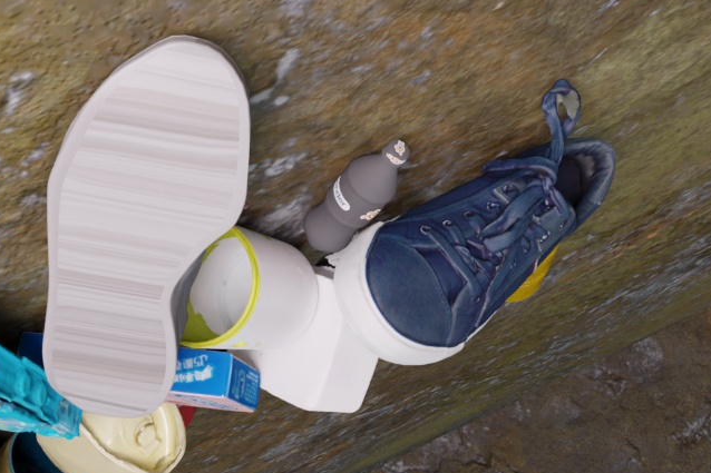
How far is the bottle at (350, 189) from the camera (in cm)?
68.8
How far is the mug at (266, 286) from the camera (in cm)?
68.1
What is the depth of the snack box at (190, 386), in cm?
72.1
